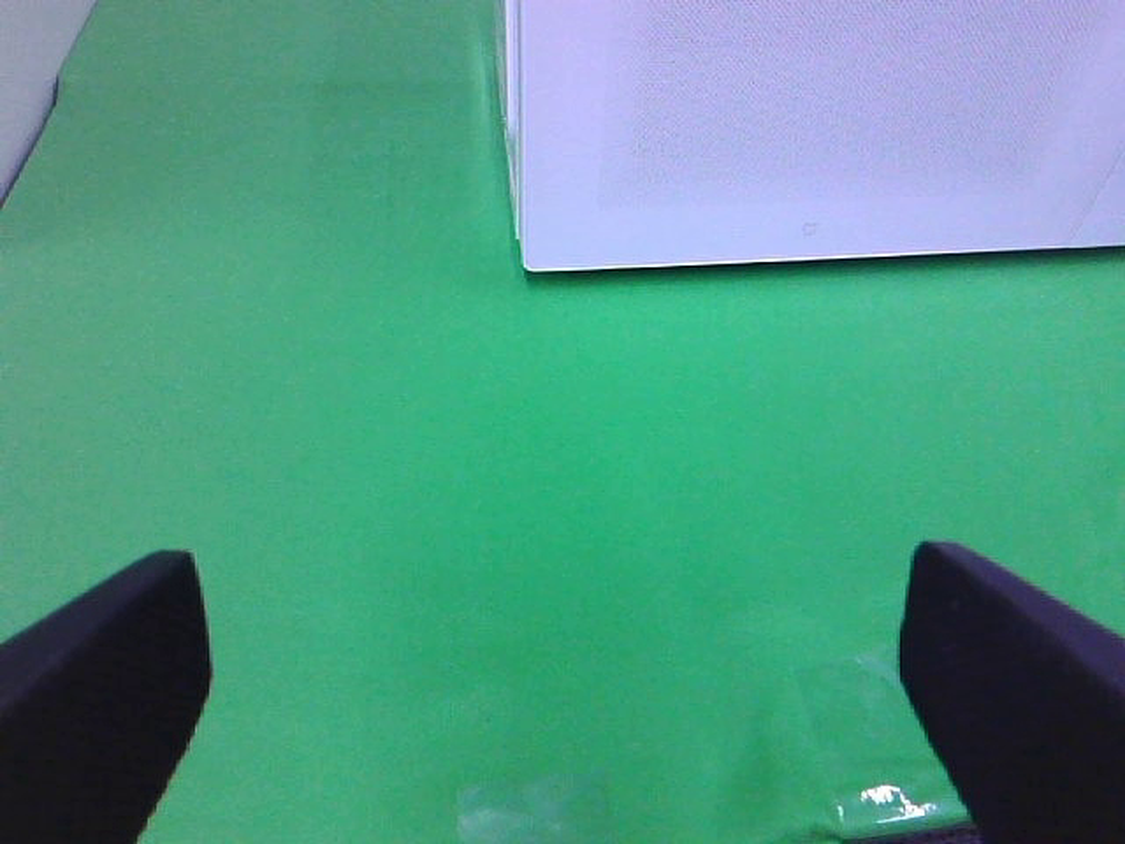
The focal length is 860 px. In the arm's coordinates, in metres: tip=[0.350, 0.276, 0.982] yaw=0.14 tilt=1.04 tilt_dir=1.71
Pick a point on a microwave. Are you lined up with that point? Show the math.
Microwave: pixel (809, 132)
Going straight down, the gripper lands: below the image
Offset right in the image ~ 0.150 m
Offset up in the image ~ 0.378 m
Image right, in the arm's axes = (cos(yaw), sin(yaw)) = (cos(0.14), sin(0.14)) = (0.990, 0.140)
Image up, in the arm's axes = (-sin(yaw), cos(yaw)) = (-0.140, 0.990)
Move = offset right * image right + offset up * image up = 0.150 * (0.990, 0.140) + 0.378 * (-0.140, 0.990) = (0.096, 0.395) m
New position = tip + move = (0.350, 0.276) + (0.096, 0.395) = (0.446, 0.671) m
Distance to move = sqrt(0.096**2 + 0.395**2) = 0.406 m
Lined up (within 0.02 m)? 0.406 >= 0.02, so no
